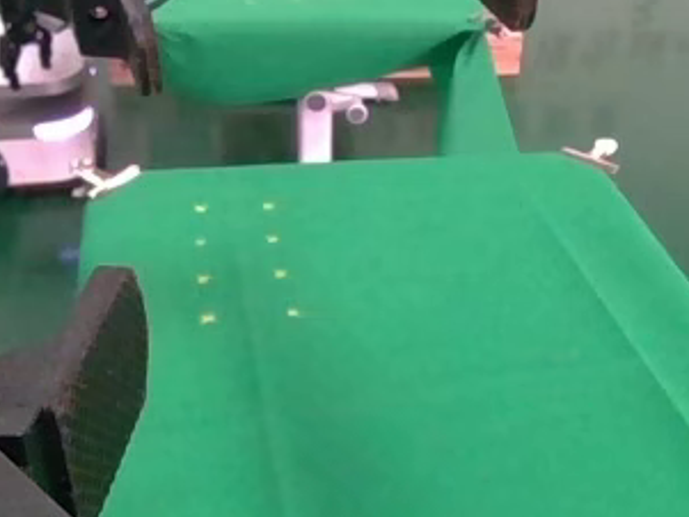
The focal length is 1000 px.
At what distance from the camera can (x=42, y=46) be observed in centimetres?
186.4

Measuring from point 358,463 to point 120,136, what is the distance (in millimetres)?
1731

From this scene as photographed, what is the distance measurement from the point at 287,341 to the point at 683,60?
2.217 meters

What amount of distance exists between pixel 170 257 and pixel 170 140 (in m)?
1.374

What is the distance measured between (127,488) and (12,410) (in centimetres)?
62.9

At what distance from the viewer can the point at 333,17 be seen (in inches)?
57.40

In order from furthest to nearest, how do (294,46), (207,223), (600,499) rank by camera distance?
(294,46), (207,223), (600,499)

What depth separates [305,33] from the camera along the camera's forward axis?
145.4 cm

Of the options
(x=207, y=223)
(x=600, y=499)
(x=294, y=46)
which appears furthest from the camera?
(x=294, y=46)

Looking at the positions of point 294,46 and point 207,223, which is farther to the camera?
point 294,46

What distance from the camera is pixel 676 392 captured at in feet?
2.605

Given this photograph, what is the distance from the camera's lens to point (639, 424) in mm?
765

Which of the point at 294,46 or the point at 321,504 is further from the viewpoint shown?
the point at 294,46

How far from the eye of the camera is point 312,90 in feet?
4.943

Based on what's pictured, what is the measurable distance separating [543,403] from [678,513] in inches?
5.43

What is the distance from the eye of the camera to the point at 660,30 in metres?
2.911

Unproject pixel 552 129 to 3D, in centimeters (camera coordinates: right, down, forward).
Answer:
(51.8, -32.1, 244.9)

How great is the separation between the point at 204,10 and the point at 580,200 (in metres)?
0.713

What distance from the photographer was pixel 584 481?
71.6cm

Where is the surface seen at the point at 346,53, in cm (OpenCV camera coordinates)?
(0.5, -30.4, 147.9)

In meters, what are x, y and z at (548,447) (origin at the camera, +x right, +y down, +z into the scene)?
(0.153, 0.141, 0.745)

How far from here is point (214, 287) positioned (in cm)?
91.7
